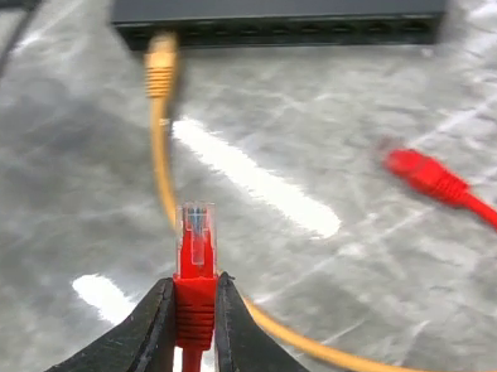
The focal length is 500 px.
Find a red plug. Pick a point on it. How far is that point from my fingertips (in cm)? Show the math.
Where the fingertips would meet: at (194, 293), depth ≈ 14.9 cm
Red plug: at (420, 170), depth ≈ 21.6 cm
Ahead = object depth - fingertip depth = 21.6 - 14.9 = 6.7 cm
Right of the fingertips ≈ 9.6 cm
Down from the fingertips ≈ -4.5 cm
Total distance = sqrt(ahead^2 + right^2 + down^2) = sqrt(6.7^2 + 9.6^2 + (-4.5)^2) = 12.5 cm
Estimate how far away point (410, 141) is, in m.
0.23
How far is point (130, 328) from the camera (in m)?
0.10
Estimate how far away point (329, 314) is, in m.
0.22
